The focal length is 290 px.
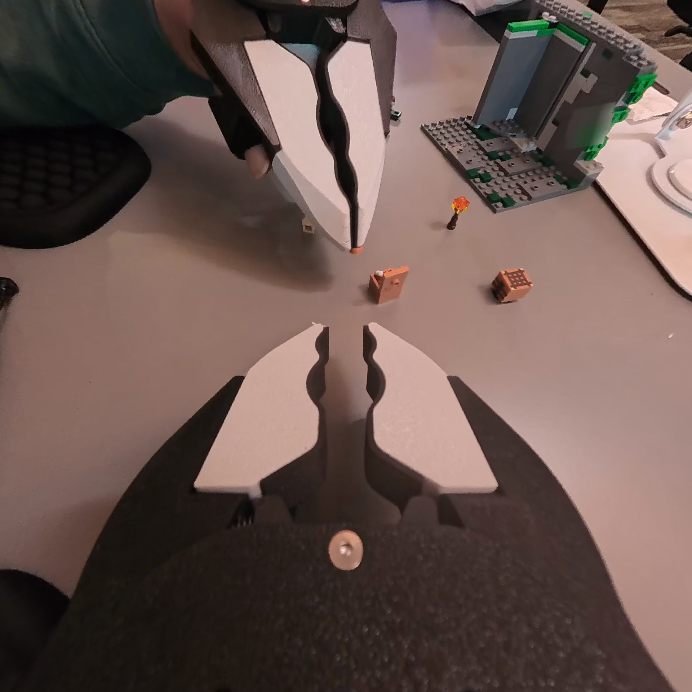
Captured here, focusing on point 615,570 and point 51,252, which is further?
point 51,252

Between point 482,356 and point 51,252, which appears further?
point 51,252

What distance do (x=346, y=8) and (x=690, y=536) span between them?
0.294m

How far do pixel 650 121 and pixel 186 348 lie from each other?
0.477 m

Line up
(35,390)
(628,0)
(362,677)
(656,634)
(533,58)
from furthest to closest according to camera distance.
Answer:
1. (628,0)
2. (533,58)
3. (35,390)
4. (656,634)
5. (362,677)

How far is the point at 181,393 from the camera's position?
162 mm

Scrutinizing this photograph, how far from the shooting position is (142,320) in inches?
7.14

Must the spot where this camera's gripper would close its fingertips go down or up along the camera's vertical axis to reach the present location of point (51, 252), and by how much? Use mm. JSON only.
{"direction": "up", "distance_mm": 57}

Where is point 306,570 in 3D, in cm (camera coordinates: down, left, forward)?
(3.6, 0.6, 4.7)

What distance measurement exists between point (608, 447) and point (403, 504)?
0.495 ft

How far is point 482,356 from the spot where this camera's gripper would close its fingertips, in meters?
0.090

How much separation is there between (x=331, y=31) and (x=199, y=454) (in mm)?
186

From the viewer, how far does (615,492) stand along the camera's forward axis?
145 mm

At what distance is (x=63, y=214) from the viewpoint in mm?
199

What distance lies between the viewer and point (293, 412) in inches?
3.20

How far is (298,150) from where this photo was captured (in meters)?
0.134

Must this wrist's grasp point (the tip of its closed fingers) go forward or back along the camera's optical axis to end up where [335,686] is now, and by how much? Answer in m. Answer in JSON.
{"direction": "back", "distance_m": 0.107}

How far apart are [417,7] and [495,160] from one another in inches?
14.51

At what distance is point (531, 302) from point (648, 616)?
162mm

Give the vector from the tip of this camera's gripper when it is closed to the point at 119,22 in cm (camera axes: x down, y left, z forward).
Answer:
(-18.0, 13.2, 2.5)

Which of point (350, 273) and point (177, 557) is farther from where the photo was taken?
point (350, 273)

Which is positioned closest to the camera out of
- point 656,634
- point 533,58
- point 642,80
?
point 656,634

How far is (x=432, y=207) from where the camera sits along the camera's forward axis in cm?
23.5

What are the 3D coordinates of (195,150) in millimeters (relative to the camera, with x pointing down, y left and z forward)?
(-174, 134, 259)

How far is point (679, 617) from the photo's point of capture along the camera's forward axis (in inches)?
4.89

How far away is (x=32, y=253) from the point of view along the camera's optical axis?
7.94 inches

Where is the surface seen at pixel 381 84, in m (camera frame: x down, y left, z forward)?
(-0.131, -0.018, 0.146)
